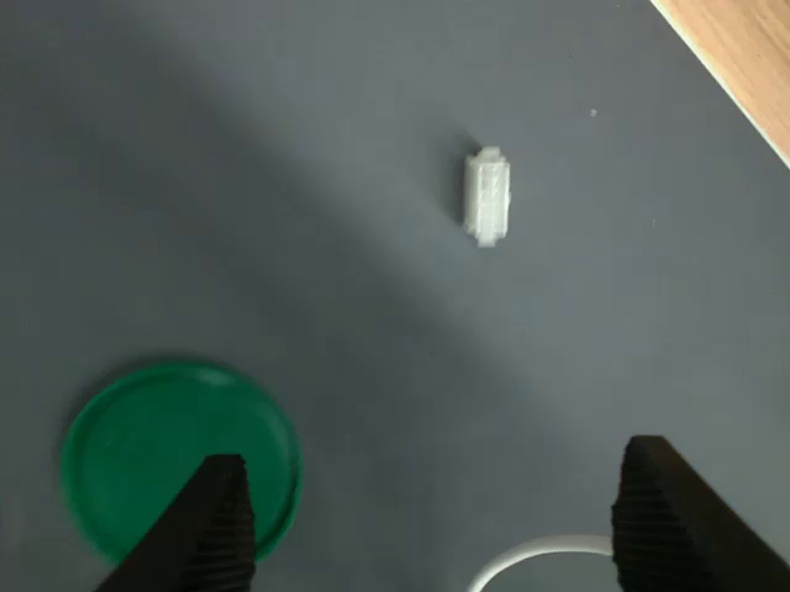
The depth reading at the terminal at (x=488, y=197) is 9 in.
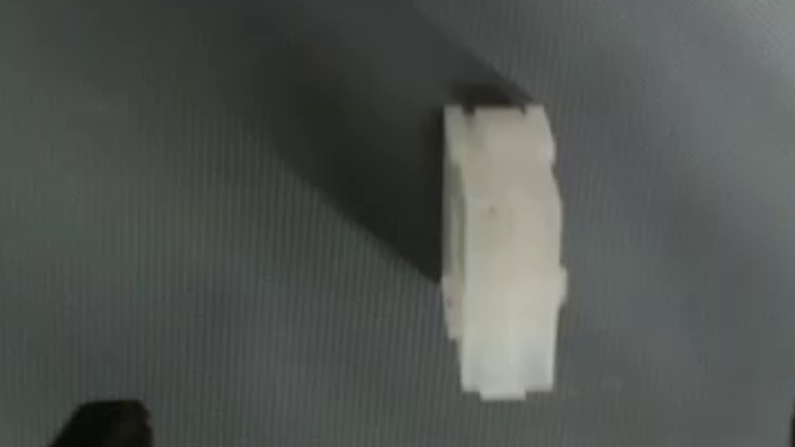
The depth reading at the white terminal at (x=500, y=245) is 5 in.
